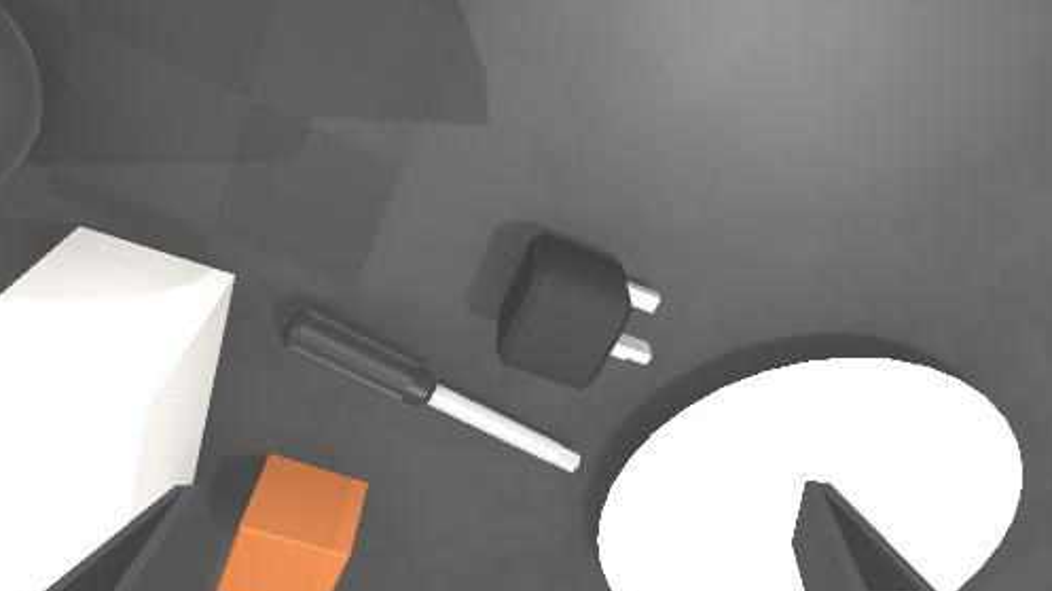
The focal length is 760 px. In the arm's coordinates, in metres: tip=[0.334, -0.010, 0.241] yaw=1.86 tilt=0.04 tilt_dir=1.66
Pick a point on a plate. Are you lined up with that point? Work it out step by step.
Plate: pixel (750, 469)
Where the gripper would land: (522, 157)
Error right in the image ≈ 0.093 m
Error up in the image ≈ -0.136 m
Image right, in the arm's axes = (cos(yaw), sin(yaw)) = (cos(1.86), sin(1.86)) = (-0.285, 0.958)
Image up, in the arm's axes = (-sin(yaw), cos(yaw)) = (-0.958, -0.285)
Move = error right × image right + error up × image up = 0.093 × (-0.285, 0.958) + (-0.136) × (-0.958, -0.285) = (0.104, 0.128) m
Goal = tip + move = (0.334, -0.010) + (0.104, 0.128) = (0.438, 0.118) m
Length of the move = √(0.104² + 0.128²) = 0.165 m
Lined up (within 0.02 m)? 0.165 ≥ 0.02, so no
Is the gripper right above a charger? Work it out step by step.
Charger: pixel (570, 314)
Where the gripper would land: (522, 157)
Error right in the image ≈ 0.014 m
Error up in the image ≈ -0.037 m
Image right, in the arm's axes = (cos(yaw), sin(yaw)) = (cos(1.86), sin(1.86)) = (-0.285, 0.958)
Image up, in the arm's axes = (-sin(yaw), cos(yaw)) = (-0.958, -0.285)
Move = error right × image right + error up × image up = 0.014 × (-0.285, 0.958) + (-0.037) × (-0.958, -0.285) = (0.031, 0.024) m
Goal = tip + move = (0.334, -0.010) + (0.031, 0.024) = (0.365, 0.014) m
Length of the move = √(0.031² + 0.024²) = 0.039 m
Lined up (within 0.02 m)? 0.039 ≥ 0.02, so no
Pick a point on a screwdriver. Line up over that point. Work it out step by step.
Screwdriver: pixel (403, 378)
Where the gripper would land: (522, 157)
Error right in the image ≈ -0.045 m
Error up in the image ≈ -0.075 m
Image right, in the arm's axes = (cos(yaw), sin(yaw)) = (cos(1.86), sin(1.86)) = (-0.285, 0.958)
Image up, in the arm's axes = (-sin(yaw), cos(yaw)) = (-0.958, -0.285)
Move = error right × image right + error up × image up = -0.045 × (-0.285, 0.958) + (-0.075) × (-0.958, -0.285) = (0.085, -0.022) m
Goal = tip + move = (0.334, -0.010) + (0.085, -0.022) = (0.419, -0.032) m
Length of the move = √(0.085² + (-0.022)²) = 0.088 m
Already lined up (within 0.02 m)? 0.088 ≥ 0.02, so no
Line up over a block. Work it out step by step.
Block: pixel (96, 399)
Where the gripper would land: (522, 157)
Error right in the image ≈ -0.112 m
Error up in the image ≈ -0.037 m
Image right, in the arm's axes = (cos(yaw), sin(yaw)) = (cos(1.86), sin(1.86)) = (-0.285, 0.958)
Image up, in the arm's axes = (-sin(yaw), cos(yaw)) = (-0.958, -0.285)
Move = error right × image right + error up × image up = -0.112 × (-0.285, 0.958) + (-0.037) × (-0.958, -0.285) = (0.067, -0.097) m
Goal = tip + move = (0.334, -0.010) + (0.067, -0.097) = (0.401, -0.107) m
Length of the move = √(0.067² + (-0.097)²) = 0.118 m
Already lined up (within 0.02 m)? 0.118 ≥ 0.02, so no
